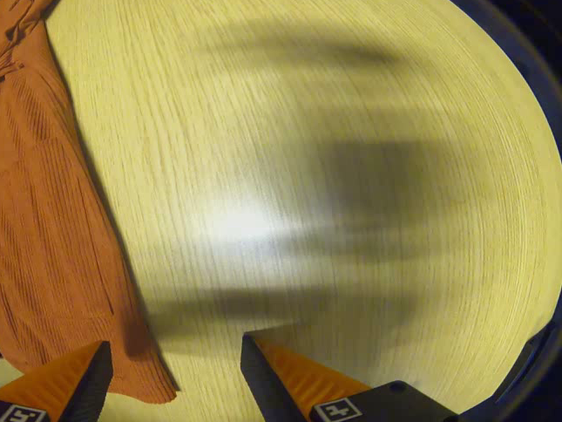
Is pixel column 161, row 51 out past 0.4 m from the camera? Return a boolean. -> False
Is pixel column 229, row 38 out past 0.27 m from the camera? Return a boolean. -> False
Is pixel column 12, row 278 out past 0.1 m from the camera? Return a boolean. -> True
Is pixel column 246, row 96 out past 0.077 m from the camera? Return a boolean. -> True
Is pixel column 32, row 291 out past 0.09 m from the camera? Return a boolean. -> True
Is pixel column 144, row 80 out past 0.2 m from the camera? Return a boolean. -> False
